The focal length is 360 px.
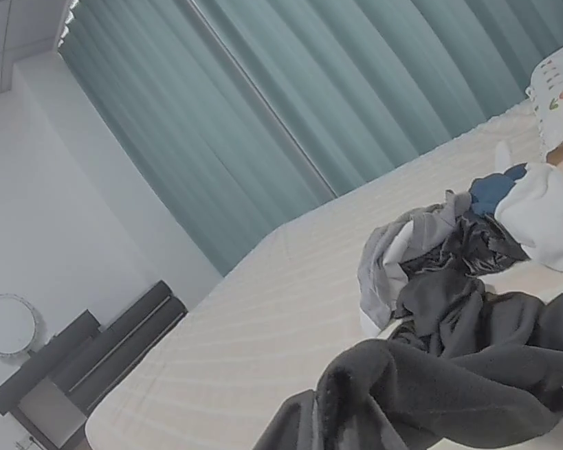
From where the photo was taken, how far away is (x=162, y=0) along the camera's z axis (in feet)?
6.71

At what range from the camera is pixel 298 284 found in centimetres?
106.8

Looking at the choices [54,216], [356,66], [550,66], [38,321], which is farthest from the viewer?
[54,216]

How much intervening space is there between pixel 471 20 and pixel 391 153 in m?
0.79

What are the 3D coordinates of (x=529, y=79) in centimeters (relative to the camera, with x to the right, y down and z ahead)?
(108.1, -63.8, 126.7)

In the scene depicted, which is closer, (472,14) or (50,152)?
(472,14)

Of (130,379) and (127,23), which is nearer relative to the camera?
(130,379)

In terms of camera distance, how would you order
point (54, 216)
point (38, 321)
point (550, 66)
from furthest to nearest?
point (54, 216), point (38, 321), point (550, 66)

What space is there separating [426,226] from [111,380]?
2.70m

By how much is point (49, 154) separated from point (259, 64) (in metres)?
2.32

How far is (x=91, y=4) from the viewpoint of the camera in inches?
94.74

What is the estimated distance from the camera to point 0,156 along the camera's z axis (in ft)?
9.05

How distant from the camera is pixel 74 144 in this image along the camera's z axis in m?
2.86

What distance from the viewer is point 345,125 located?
1898 millimetres

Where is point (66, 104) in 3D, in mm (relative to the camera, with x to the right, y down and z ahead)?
(-1975, -1069, 2897)

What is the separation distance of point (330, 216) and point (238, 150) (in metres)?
1.09

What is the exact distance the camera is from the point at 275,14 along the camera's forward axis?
1.74 metres

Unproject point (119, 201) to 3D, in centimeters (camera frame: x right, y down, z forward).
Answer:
(-141.1, -19.4, 298.9)

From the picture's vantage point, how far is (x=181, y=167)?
2.84m

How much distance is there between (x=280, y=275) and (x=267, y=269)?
207mm

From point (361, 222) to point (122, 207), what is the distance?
8.028 feet

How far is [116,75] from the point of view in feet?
8.78

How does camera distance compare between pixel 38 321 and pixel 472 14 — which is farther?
pixel 38 321
